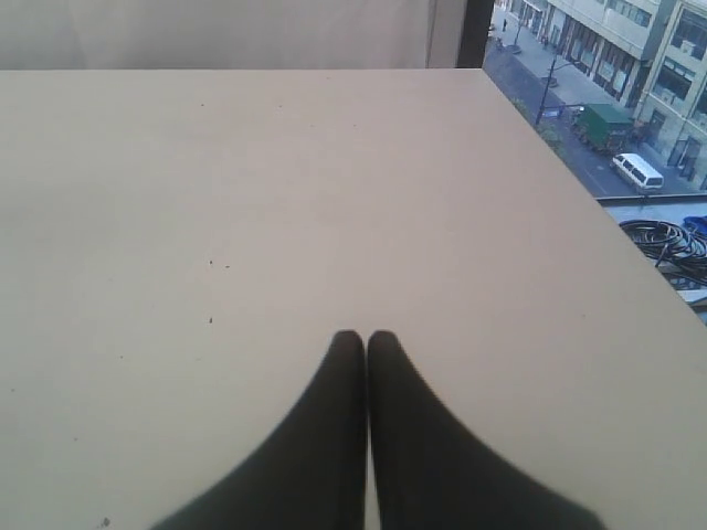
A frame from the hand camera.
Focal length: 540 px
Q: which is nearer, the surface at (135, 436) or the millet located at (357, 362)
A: I can't spot any millet.
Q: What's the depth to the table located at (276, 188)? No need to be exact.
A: roughly 50 centimeters
